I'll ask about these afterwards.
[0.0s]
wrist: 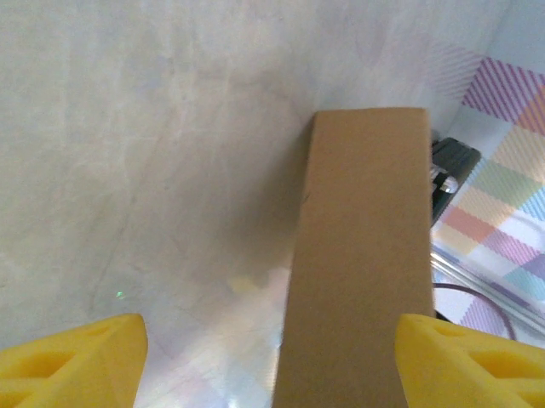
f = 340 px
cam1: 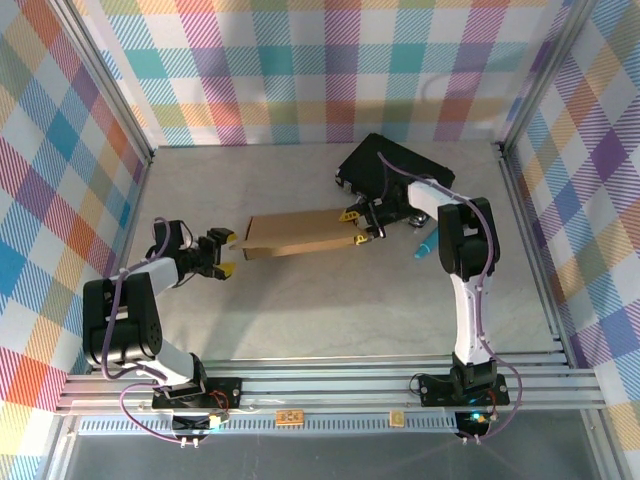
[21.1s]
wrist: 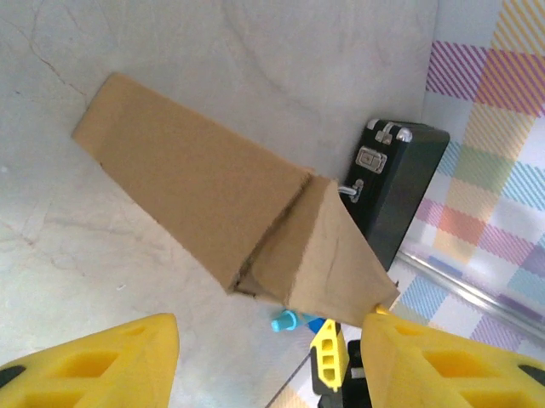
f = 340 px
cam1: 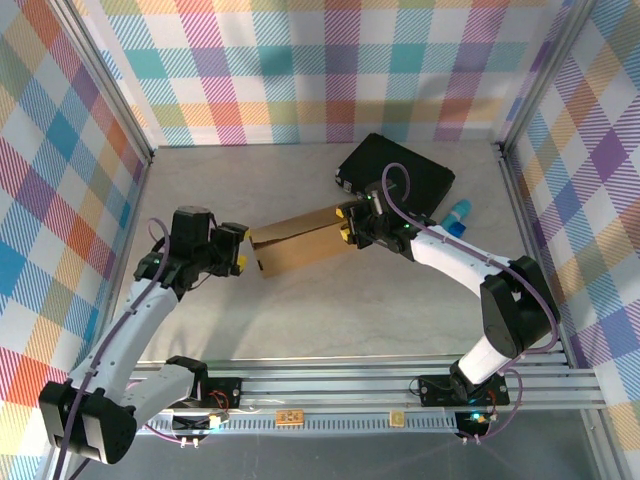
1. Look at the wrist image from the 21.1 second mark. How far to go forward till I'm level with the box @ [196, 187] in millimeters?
Estimated 64 millimeters.
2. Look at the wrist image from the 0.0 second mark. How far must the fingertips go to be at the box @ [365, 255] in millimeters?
It measures 56 millimeters.
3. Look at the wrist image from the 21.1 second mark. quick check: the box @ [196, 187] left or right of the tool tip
The answer is left.
